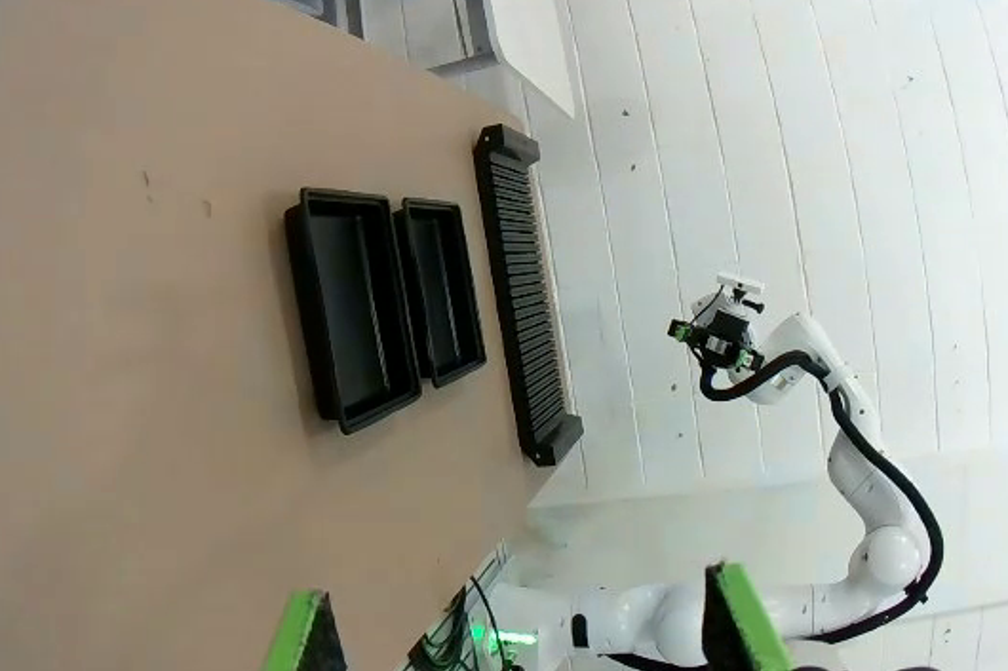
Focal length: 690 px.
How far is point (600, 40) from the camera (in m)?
1.990
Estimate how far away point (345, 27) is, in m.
2.154
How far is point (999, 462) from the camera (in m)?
1.775
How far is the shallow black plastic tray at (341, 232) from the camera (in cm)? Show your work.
Actual size ≈ 19.0 cm
Edges: (332, 191), (373, 421)
Apparent size = √((373 - 332)² + (421 - 191)²) = 234 px
Distance from the camera = focal length · actual size / apparent size = 690 · 19.0 / 234 = 56.0 cm
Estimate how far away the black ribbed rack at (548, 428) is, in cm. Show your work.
Actual size ≈ 47.4 cm
Edges: (501, 126), (554, 464)
Apparent size = √((554 - 501)² + (464 - 126)²) = 342 px
Distance from the camera = focal length · actual size / apparent size = 690 · 47.4 / 342 = 95.6 cm
